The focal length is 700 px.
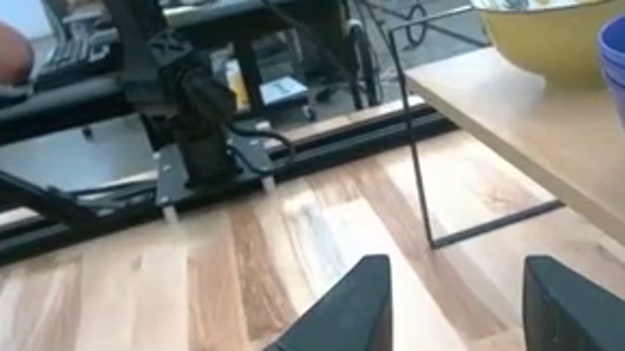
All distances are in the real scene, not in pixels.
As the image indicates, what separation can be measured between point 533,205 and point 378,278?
0.529m

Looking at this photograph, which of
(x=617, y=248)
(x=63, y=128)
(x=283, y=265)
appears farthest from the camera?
(x=63, y=128)

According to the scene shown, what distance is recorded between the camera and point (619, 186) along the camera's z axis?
0.264 meters

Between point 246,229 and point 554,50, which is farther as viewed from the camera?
point 246,229

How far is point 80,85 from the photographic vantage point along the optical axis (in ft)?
4.252

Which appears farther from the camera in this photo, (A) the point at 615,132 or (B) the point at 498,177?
(B) the point at 498,177

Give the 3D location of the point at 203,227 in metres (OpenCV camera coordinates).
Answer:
(-0.109, 0.053, 0.737)

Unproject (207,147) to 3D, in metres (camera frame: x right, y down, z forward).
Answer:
(-0.109, -0.030, 0.766)

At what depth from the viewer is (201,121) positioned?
0.749 m

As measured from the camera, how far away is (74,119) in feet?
4.284

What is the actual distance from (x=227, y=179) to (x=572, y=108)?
0.489 m

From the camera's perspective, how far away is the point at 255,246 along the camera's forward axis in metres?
0.662

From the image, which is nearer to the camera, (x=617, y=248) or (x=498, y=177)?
(x=617, y=248)

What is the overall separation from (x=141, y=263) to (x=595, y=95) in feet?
1.549

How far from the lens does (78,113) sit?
130.1cm

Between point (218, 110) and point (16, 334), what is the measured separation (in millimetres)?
283

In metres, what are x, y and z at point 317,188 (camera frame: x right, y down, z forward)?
(0.008, 0.014, 0.753)

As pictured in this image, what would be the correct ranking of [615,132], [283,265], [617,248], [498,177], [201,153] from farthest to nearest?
[201,153] → [498,177] → [283,265] → [617,248] → [615,132]

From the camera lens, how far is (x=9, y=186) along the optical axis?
2.498 ft

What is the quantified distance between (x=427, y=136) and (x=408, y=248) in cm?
26.9

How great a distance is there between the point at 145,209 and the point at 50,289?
0.136 metres

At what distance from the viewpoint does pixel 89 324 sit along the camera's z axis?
60.3 cm

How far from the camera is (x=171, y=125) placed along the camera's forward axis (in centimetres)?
74.9
